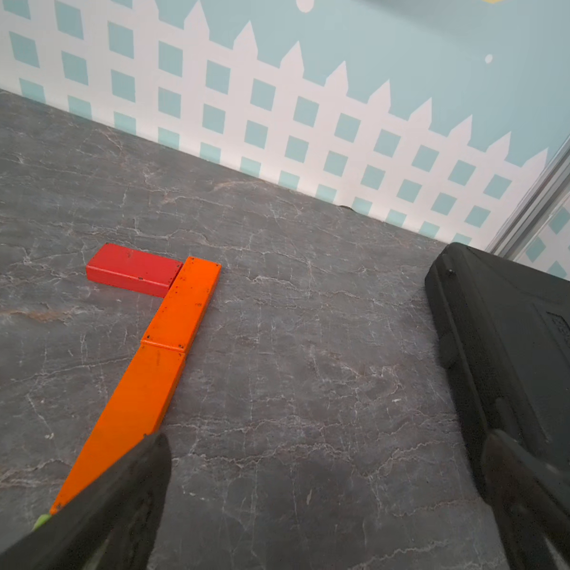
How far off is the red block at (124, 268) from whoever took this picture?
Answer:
251 mm
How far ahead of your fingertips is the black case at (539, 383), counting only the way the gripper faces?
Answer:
114 mm
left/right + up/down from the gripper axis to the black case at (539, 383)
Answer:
Right by 153 mm, down by 81 mm
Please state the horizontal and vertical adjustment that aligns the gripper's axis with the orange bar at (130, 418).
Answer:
Left by 111 mm, down by 58 mm
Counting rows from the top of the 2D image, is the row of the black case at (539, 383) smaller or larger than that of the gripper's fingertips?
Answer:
Smaller
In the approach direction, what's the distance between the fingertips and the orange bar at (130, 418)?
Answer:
62 mm
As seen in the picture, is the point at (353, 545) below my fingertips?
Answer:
Yes
